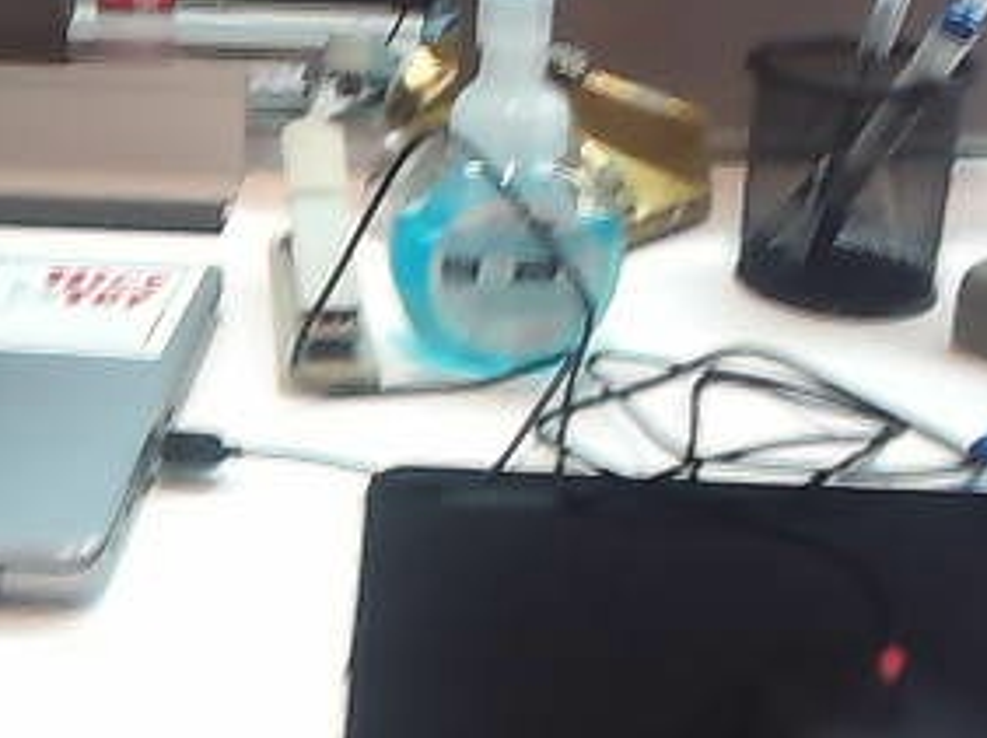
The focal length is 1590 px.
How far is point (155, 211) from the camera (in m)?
0.77
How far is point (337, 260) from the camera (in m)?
0.57
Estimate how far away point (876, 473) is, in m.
0.53
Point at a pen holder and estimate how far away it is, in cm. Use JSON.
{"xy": [855, 152], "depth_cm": 63.4}
